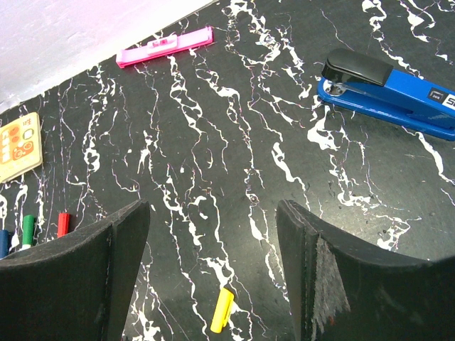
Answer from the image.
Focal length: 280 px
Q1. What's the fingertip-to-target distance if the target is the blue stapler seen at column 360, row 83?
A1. 8.7 inches, roughly.

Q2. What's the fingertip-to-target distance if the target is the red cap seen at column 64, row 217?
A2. 12.2 inches, roughly.

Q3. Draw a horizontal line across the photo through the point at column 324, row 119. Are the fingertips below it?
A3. Yes.

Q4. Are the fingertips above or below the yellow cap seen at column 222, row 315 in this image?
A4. In the image, the fingertips are above the yellow cap seen at column 222, row 315.

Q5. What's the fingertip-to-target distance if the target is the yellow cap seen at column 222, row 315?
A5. 7.1 inches, roughly.

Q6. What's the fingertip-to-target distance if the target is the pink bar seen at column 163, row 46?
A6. 14.1 inches, roughly.

